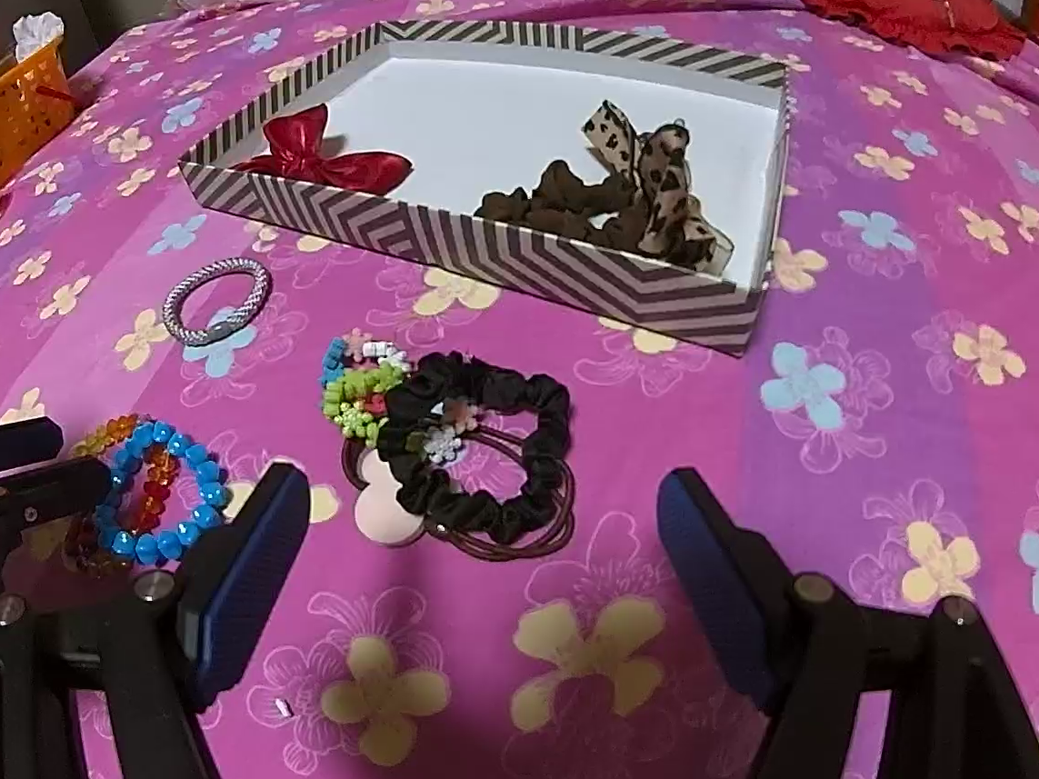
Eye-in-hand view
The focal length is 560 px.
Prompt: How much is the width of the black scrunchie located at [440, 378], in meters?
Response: 0.059 m

